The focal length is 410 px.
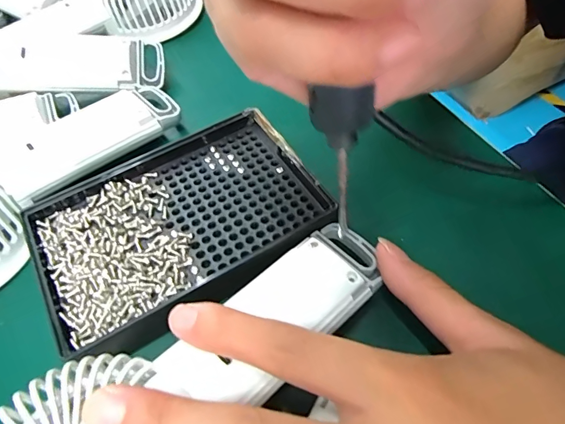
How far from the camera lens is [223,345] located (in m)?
0.14

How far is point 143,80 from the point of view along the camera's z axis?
280mm

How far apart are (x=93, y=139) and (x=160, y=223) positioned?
69 millimetres

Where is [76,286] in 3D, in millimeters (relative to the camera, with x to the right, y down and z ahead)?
(-95, 34, 187)

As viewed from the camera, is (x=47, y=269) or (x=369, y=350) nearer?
(x=369, y=350)

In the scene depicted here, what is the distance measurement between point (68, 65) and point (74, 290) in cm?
16.4

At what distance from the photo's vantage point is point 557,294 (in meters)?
0.20

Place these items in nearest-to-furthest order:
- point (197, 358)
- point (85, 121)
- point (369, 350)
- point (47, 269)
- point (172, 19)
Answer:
1. point (369, 350)
2. point (197, 358)
3. point (47, 269)
4. point (85, 121)
5. point (172, 19)

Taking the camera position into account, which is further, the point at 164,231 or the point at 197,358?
the point at 164,231

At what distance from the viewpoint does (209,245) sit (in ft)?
0.66

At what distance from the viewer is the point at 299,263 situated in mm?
182

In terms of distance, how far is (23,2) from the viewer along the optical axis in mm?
324

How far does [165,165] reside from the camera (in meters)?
0.23

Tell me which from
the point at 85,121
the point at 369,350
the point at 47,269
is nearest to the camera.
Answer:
the point at 369,350

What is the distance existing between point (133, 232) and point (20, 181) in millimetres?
66

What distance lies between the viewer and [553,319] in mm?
195

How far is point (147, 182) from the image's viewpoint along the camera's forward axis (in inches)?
8.85

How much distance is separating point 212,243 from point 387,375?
107 mm

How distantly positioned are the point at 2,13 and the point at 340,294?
0.36 meters

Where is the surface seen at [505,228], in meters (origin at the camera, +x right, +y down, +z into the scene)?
(0.121, 0.009, 0.219)

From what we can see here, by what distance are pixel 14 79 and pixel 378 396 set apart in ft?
0.92

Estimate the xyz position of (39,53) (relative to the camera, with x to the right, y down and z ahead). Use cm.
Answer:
(-15.8, -10.3, 26.3)

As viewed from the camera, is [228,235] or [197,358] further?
[228,235]
